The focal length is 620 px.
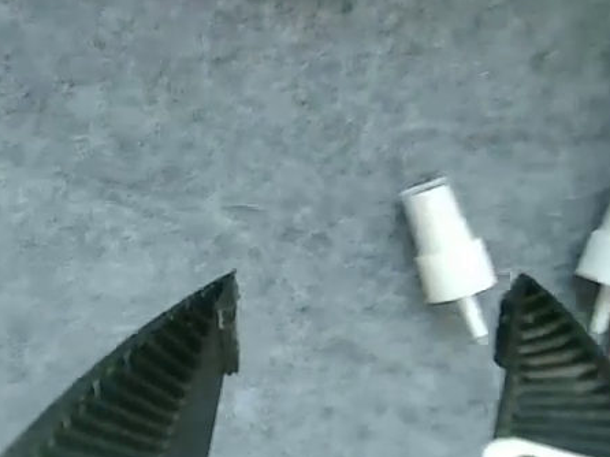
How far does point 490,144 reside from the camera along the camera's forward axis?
0.732 ft

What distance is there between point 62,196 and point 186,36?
7.4 centimetres

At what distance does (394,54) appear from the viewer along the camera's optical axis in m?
0.220

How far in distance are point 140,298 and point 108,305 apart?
0.039ft

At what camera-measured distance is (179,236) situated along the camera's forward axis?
224mm

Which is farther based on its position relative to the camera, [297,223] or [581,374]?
[297,223]

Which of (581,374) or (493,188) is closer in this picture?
(581,374)

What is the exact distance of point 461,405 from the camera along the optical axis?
23.1 cm

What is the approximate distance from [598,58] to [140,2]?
16.3cm

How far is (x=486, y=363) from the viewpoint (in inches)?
9.04

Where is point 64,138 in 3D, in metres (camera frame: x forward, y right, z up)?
(0.220, -0.087, 0.033)

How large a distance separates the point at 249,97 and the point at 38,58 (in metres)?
0.078

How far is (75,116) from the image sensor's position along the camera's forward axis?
0.719ft

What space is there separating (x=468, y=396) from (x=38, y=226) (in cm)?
16.8

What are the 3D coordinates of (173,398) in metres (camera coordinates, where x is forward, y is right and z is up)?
(0.097, -0.021, -0.027)

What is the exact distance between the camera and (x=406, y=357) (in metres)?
0.229

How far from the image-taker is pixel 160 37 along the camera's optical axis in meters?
0.217

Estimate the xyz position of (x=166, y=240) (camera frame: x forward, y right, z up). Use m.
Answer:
(0.224, -0.051, -0.004)

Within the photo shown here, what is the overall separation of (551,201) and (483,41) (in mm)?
62

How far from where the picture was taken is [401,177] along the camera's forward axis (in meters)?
0.223

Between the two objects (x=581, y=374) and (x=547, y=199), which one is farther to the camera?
(x=547, y=199)
